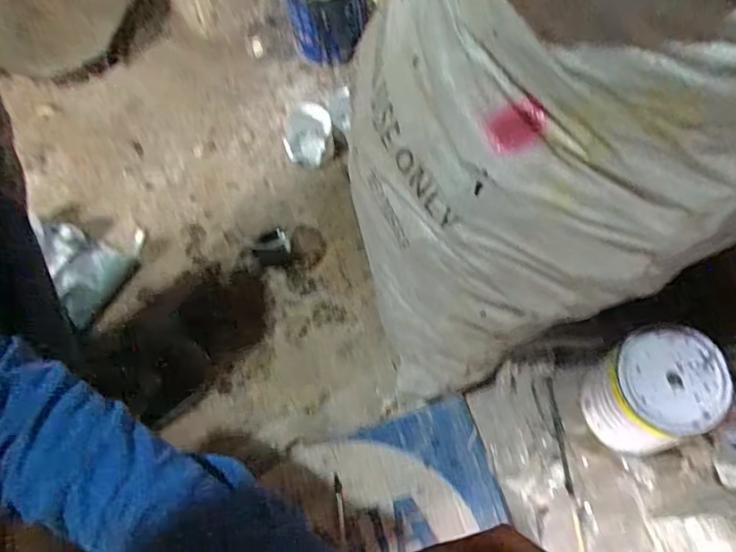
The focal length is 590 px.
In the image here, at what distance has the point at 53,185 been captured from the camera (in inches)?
31.74

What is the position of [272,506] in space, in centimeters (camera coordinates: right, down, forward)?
(-5.2, 12.7, 32.5)

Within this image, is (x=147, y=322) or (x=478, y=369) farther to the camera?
(x=147, y=322)

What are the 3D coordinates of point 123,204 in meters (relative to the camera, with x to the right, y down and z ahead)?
(-0.313, -0.091, 0.774)

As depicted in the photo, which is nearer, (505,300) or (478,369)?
(505,300)

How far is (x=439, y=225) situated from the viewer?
48.0 centimetres

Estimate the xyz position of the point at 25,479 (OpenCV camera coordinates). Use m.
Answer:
(-0.172, 0.103, 0.307)

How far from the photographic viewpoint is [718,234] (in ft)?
1.24

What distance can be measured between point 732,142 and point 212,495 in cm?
34.9

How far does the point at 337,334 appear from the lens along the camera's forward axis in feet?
2.28

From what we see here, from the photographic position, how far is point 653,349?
543mm

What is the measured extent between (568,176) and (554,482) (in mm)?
372

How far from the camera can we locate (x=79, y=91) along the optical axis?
0.83 metres

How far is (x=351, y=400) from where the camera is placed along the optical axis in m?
0.65

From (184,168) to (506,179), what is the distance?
0.52 meters

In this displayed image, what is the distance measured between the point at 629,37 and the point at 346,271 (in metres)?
0.48

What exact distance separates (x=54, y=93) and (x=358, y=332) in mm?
546

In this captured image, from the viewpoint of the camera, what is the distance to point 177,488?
1.050 ft

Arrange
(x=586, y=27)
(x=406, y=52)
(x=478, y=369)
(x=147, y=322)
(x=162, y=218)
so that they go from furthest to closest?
(x=162, y=218), (x=147, y=322), (x=478, y=369), (x=406, y=52), (x=586, y=27)

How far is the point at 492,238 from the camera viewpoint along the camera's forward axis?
449 millimetres

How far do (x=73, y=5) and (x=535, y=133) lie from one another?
85.1 centimetres

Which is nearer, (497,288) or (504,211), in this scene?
(504,211)

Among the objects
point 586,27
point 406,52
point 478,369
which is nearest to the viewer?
point 586,27
